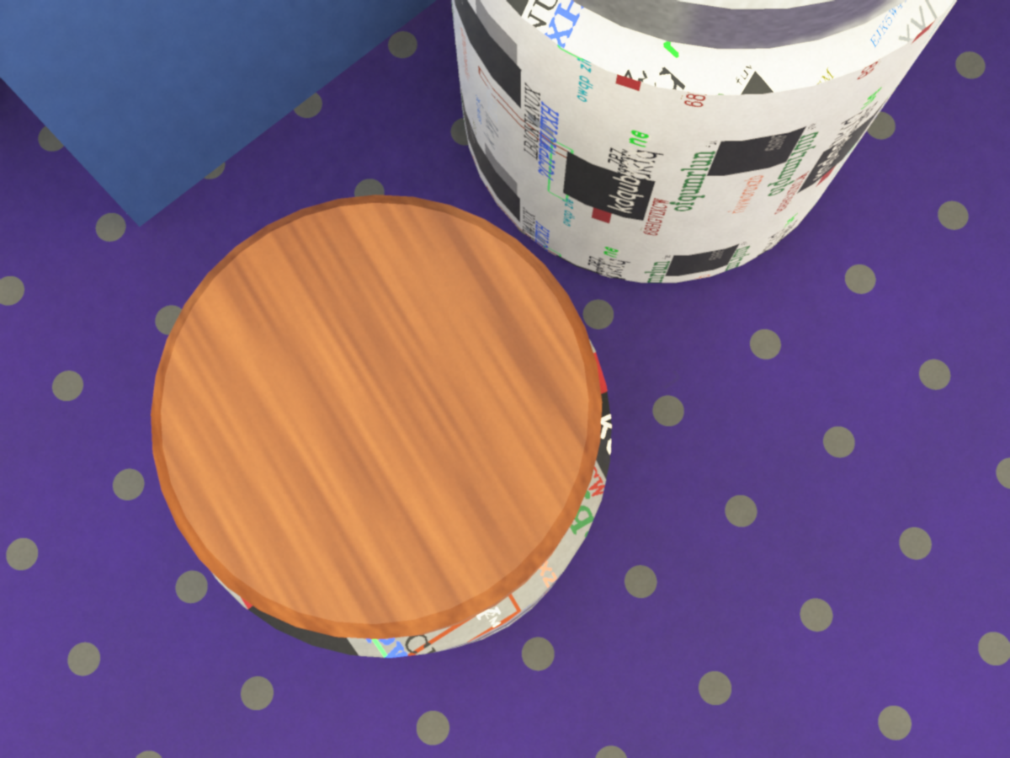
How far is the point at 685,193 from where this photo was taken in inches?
8.29

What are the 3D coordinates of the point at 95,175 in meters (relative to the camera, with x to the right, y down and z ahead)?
(-0.085, -0.042, 0.245)

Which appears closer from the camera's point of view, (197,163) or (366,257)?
(366,257)

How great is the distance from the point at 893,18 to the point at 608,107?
0.142 ft

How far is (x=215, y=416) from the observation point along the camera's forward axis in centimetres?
16.5

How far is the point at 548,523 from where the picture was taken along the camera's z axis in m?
0.161

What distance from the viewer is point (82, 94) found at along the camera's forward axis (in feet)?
0.722

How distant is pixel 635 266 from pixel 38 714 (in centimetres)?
15.9

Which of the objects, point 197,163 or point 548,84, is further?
point 197,163

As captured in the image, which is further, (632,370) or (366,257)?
(632,370)

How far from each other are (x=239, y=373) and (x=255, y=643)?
0.350 ft

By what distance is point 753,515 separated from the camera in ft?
0.850

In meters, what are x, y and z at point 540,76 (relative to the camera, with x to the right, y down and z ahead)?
(0.006, -0.048, 0.188)

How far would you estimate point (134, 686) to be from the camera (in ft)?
0.829

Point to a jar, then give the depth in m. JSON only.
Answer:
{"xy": [382, 426], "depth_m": 0.164}

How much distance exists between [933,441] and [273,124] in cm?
16.8

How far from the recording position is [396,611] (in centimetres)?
15.9

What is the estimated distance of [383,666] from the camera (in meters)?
0.253
